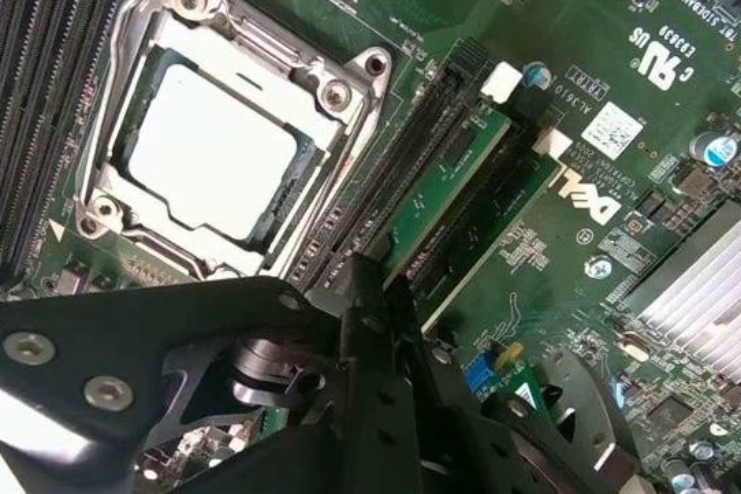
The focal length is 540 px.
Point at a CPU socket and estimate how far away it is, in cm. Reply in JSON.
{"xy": [228, 134], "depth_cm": 16.0}
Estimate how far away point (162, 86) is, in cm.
15.6
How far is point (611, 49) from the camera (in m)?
0.144
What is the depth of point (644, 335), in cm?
18.2
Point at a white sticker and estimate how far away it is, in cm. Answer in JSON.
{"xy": [611, 132], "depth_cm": 15.4}
